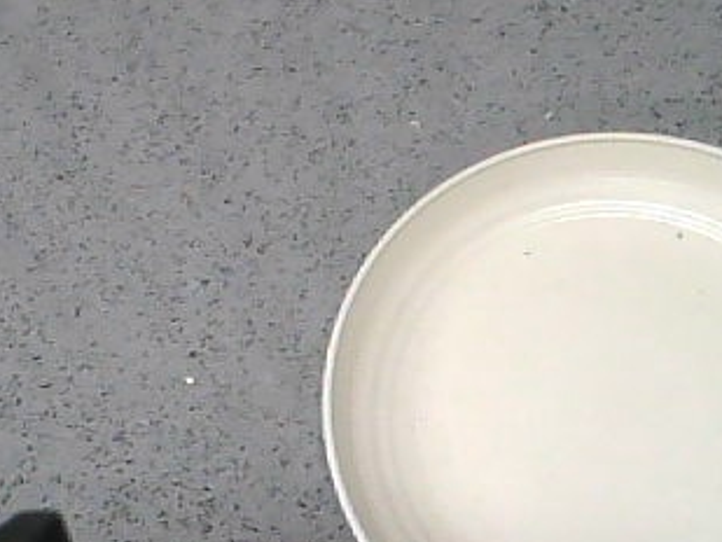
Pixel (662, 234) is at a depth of 16.0 inches.
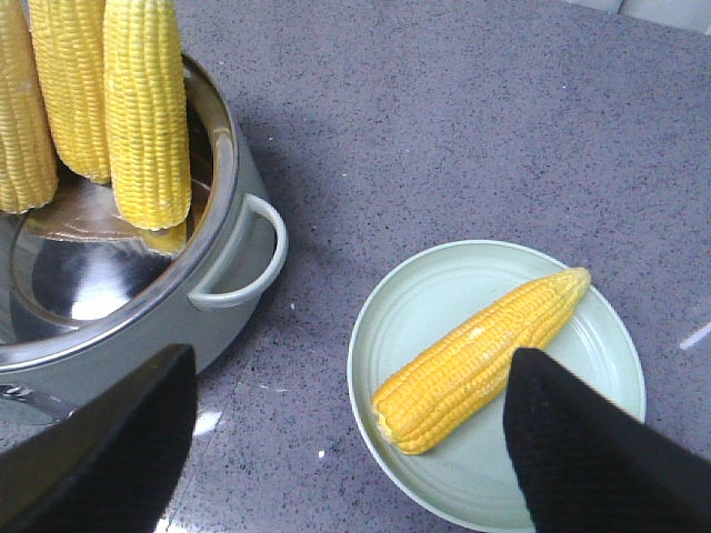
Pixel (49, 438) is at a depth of 3.1 inches.
